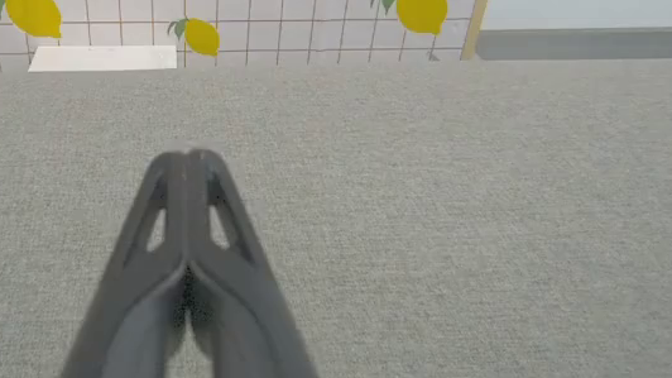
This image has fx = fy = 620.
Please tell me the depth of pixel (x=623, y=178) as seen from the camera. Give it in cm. 35.0 cm
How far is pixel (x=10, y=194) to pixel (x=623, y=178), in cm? 29.9 cm
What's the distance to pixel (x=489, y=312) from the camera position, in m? 0.266 m
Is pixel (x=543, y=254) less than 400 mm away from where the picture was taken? yep
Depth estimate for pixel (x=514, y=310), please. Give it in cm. 27.0 cm
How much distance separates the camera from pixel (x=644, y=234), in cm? 31.8 cm
